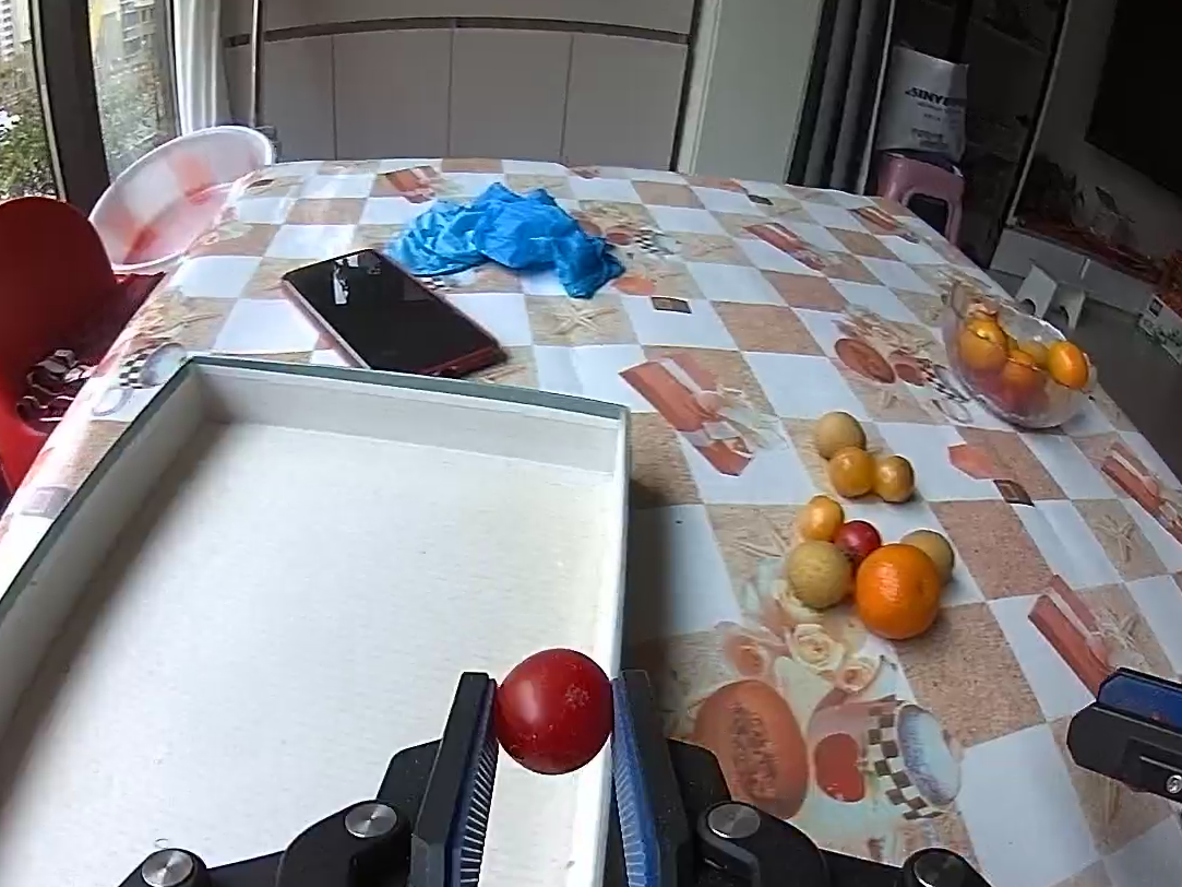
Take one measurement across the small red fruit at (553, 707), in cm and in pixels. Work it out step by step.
True span ≈ 2.3 cm
Endpoints: (553, 648), (553, 775)
Span in pixels = 775 − 648 = 127 px
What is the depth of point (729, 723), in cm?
21.7
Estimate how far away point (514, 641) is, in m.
0.231
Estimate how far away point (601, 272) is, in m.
0.439
